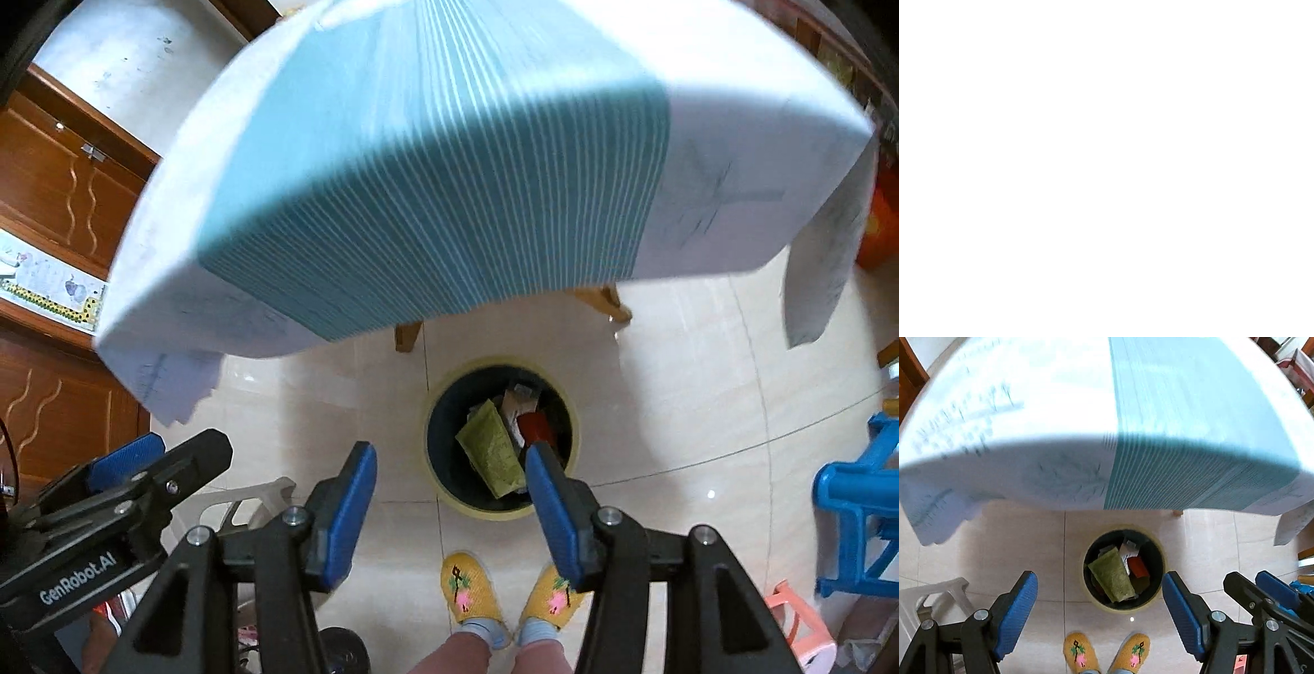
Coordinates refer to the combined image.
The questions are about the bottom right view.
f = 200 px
Input: Camera-wise, the pale glossy tile floor at (x=1019, y=549) or the spot at pixel (x=1060, y=362), which is closer? Return JSON.
Output: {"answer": "spot at pixel (x=1060, y=362)"}
Input: How far into the scene is the trash bin at (x=1124, y=567), counting from the camera (centimeters)? Return JSON.
Output: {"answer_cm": 56.7}
Input: The bench at (x=1065, y=414): more than 30 cm from the lens or not? Return JSON.
Output: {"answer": false}
Input: What is the distance between the camera and the spot at pixel (x=1179, y=398) (centimeters)? Return JSON.
Output: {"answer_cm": 15.6}
Input: Which one is closer up, the spot at pixel (x=1256, y=418) or the spot at pixel (x=1087, y=548)? Return JSON.
Output: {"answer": "spot at pixel (x=1256, y=418)"}
Input: Does the spot at pixel (x=1179, y=669) appear deeper in the image than the spot at pixel (x=1044, y=462)? Return JSON.
Output: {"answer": true}
